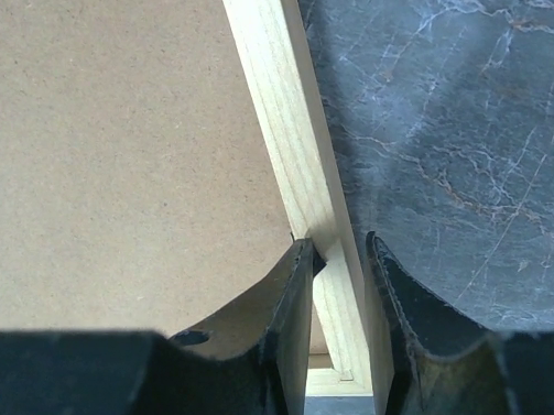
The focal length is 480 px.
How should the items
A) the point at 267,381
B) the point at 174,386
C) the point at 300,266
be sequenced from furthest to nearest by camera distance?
the point at 300,266, the point at 267,381, the point at 174,386

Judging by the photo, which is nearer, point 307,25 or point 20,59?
point 307,25

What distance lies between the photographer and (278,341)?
7.2 centimetres

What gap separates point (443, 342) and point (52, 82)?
0.145 m

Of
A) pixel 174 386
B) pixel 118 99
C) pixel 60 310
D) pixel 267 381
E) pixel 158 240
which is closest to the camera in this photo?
pixel 174 386

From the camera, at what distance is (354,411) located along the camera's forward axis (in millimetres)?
207

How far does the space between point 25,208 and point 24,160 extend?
0.021m

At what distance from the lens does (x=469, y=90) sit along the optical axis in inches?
5.04

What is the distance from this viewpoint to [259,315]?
0.086 m

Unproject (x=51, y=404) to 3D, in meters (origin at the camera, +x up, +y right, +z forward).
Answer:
(-0.013, -0.015, 0.034)

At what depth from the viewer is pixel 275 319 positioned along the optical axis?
0.083 m

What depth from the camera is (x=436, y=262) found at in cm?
15.9

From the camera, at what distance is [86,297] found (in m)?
0.208

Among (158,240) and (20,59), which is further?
(158,240)

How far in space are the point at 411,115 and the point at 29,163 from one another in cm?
13.3

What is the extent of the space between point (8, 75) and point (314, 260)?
0.114m

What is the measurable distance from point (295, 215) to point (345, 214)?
17mm

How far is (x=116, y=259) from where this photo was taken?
191mm

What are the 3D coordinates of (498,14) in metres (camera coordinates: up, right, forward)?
(0.051, 0.058, 0.116)

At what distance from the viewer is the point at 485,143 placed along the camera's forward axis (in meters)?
0.134

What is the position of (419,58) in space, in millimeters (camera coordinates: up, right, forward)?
(42, 40, 128)

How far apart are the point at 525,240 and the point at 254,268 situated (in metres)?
0.093

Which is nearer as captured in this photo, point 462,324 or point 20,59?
point 462,324
